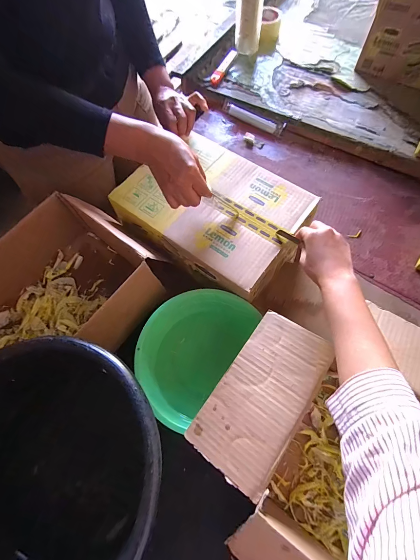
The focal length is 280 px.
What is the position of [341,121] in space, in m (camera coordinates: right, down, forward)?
(0.345, -0.415, 0.735)

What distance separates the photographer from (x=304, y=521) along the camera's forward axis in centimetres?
42.6

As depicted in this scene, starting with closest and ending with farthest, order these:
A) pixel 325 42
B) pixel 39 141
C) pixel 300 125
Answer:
pixel 39 141 → pixel 300 125 → pixel 325 42

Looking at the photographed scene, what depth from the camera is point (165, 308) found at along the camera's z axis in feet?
1.626

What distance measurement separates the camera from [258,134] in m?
0.779

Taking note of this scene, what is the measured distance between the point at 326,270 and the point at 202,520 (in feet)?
1.502

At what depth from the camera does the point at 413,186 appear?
2.213 feet

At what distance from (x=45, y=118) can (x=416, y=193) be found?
0.824 metres

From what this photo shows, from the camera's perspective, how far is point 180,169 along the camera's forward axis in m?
0.422

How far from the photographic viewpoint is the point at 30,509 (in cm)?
35.9

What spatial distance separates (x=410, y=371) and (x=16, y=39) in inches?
30.35

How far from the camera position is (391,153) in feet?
2.235

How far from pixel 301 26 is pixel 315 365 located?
1.110 metres

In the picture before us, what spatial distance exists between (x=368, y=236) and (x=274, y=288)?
25.4cm

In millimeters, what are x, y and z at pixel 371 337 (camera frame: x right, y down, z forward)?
(177, 63, 307)

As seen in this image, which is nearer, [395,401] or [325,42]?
[395,401]

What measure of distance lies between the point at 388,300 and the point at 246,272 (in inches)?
12.71

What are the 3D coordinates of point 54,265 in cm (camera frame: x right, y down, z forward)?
(-33.5, -3.2, 60.5)

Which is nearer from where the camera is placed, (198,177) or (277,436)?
(277,436)

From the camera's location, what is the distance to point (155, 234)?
53.2 centimetres

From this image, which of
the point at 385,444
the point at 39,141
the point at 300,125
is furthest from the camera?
the point at 300,125

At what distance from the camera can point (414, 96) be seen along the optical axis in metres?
0.759

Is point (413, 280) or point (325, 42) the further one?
point (325, 42)
